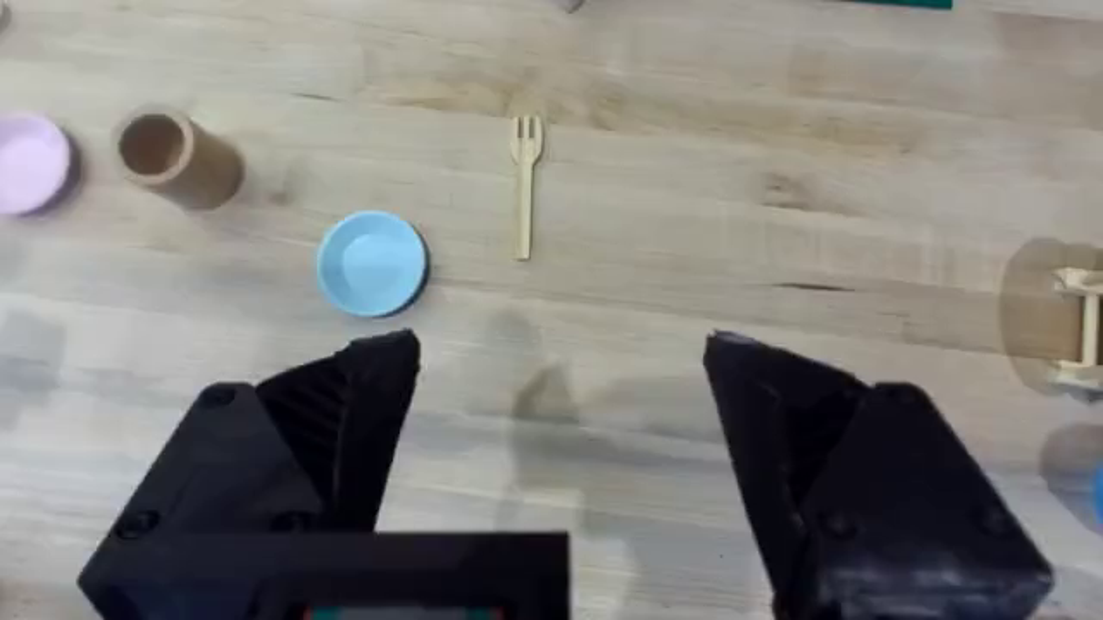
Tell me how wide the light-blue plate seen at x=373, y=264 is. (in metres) 0.080 metres.
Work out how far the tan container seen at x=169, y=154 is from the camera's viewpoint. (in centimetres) 45.8 centimetres.
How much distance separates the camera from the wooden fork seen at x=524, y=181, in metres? 0.472 metres.
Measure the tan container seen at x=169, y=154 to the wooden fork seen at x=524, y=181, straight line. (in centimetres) 25.9 centimetres.
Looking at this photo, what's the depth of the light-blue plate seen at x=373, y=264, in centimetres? 46.3 centimetres.
